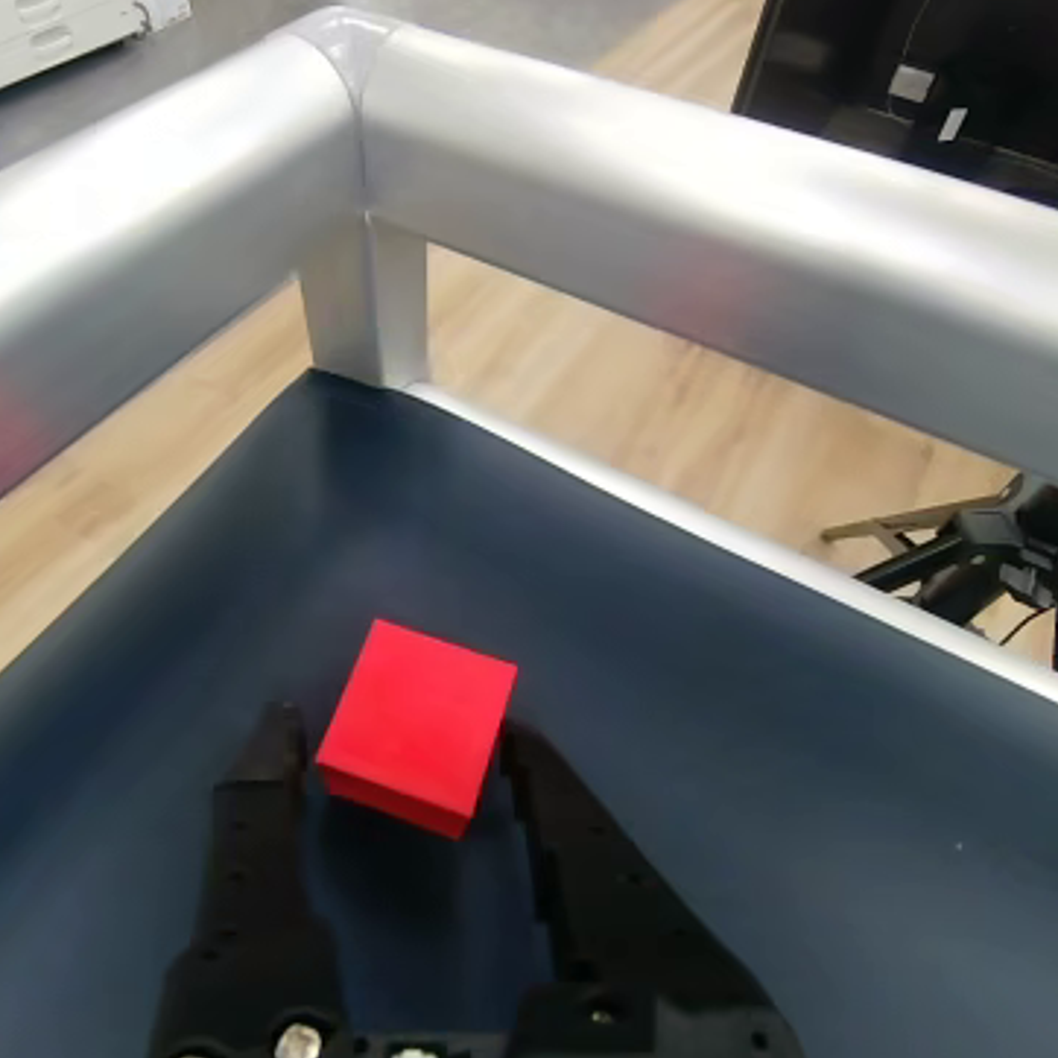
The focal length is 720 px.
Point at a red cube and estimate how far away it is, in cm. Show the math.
Pixel: (407, 743)
Edge pixels: (386, 810), (443, 644)
Apparent size = sqrt((443 - 386)^2 + (810 - 644)^2) = 176 px
Physical size ≈ 3.6 cm
Depth = focal length * physical size / apparent size = 720 * 3.6 / 176 = 14.7 cm
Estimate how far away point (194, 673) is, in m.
0.179
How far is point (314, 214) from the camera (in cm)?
17.5
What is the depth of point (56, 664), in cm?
17.9
